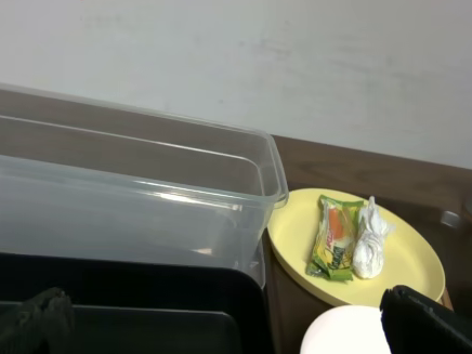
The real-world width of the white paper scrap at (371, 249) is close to 2.7 cm.
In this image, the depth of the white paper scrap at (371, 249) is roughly 35.2 cm.
